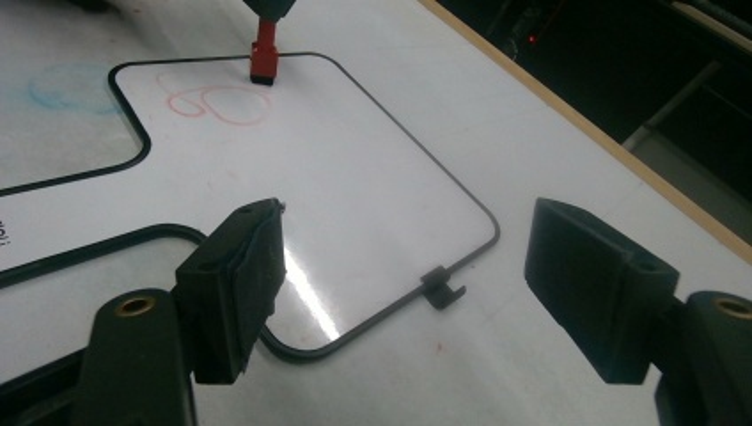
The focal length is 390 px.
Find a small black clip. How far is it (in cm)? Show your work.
Location: (442, 297)
Opposite edges: (426, 274), (452, 300)
Size in pixels = √((452 − 426)² + (300 − 274)²) = 37 px
Actual size ≈ 1.8 cm
Distance from the camera = focal length × actual size ÷ size in pixels = 390 × 1.8 ÷ 37 = 19.0 cm
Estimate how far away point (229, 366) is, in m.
0.07
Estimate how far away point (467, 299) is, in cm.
19.9
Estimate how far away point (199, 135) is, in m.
0.20
